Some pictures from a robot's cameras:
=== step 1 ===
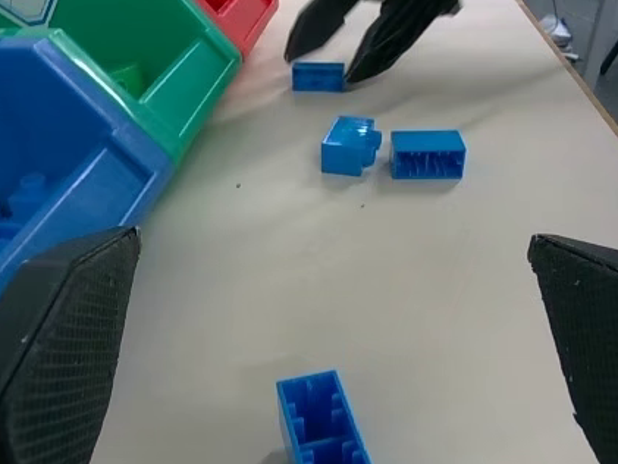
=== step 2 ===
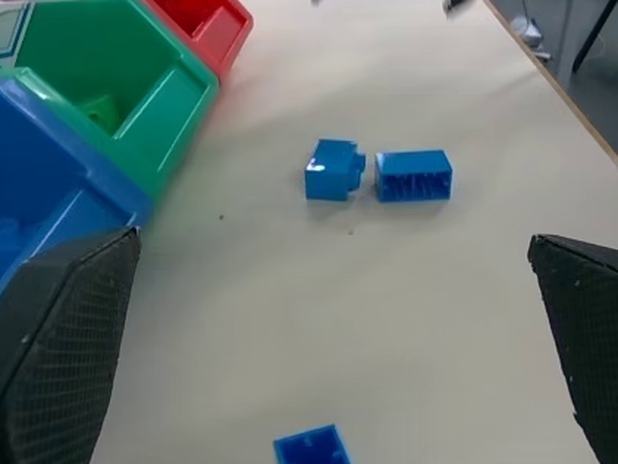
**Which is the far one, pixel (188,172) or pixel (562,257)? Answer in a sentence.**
Of pixel (188,172) and pixel (562,257), the one farther from the camera is pixel (188,172).

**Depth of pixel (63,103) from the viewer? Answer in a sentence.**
In this image, the depth of pixel (63,103) is roughly 0.203 meters.

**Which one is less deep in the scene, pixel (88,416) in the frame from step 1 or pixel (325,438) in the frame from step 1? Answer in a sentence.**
Pixel (88,416) in the frame from step 1 and pixel (325,438) in the frame from step 1 differ in depth, and the closer of them is pixel (88,416) in the frame from step 1.

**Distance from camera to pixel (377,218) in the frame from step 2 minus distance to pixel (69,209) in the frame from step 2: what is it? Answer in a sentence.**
The range offset of pixel (377,218) in the frame from step 2 beyond pixel (69,209) in the frame from step 2 is 0.073 meters.

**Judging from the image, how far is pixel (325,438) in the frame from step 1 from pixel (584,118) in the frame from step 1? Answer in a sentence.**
Measured in 3D, the distance from pixel (325,438) in the frame from step 1 to pixel (584,118) in the frame from step 1 is 0.253 meters.

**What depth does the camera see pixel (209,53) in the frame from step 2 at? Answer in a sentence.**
The depth of pixel (209,53) in the frame from step 2 is 0.333 meters.

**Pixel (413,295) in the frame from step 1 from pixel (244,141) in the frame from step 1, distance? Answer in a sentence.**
In the real scene, pixel (413,295) in the frame from step 1 and pixel (244,141) in the frame from step 1 are separated by 0.144 meters, point to point.

